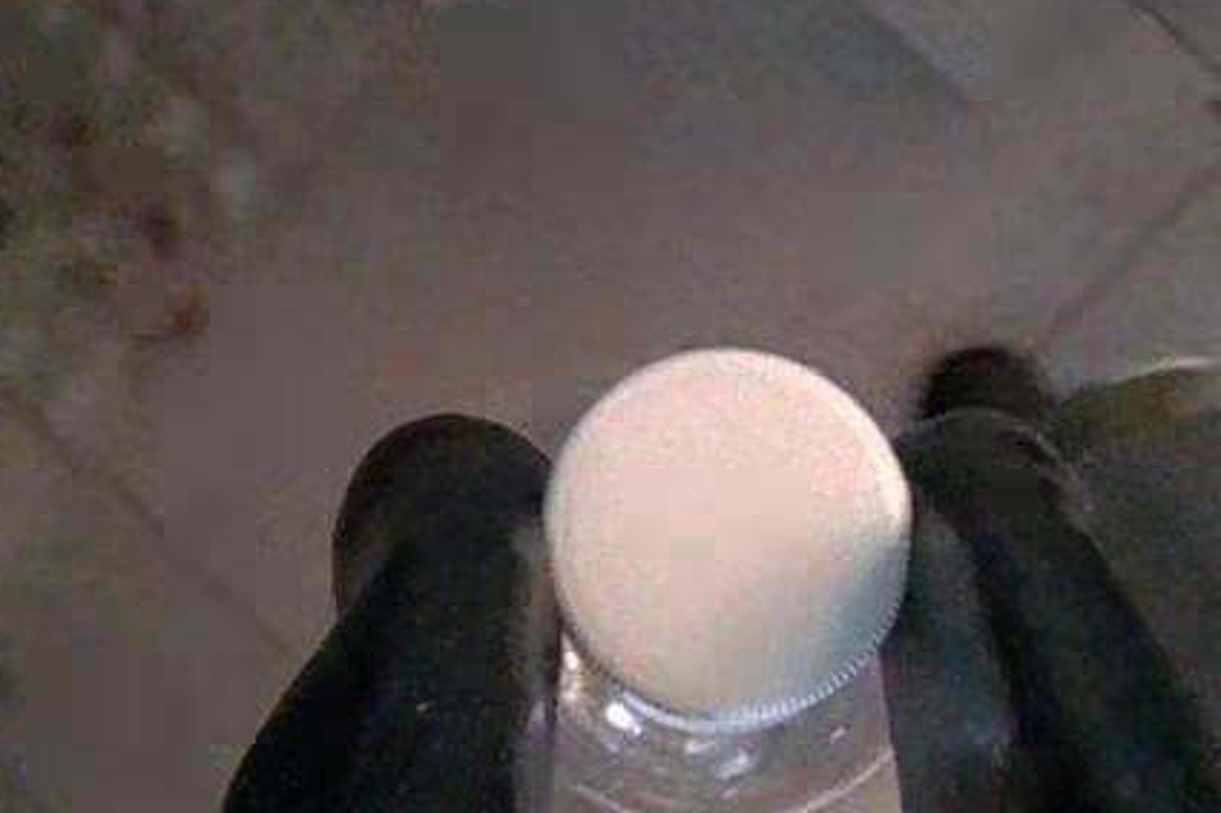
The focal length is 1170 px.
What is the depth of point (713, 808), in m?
0.12
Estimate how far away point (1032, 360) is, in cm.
60.6
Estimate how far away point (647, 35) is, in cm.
61.9
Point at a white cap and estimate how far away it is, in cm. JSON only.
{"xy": [728, 501], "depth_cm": 8.8}
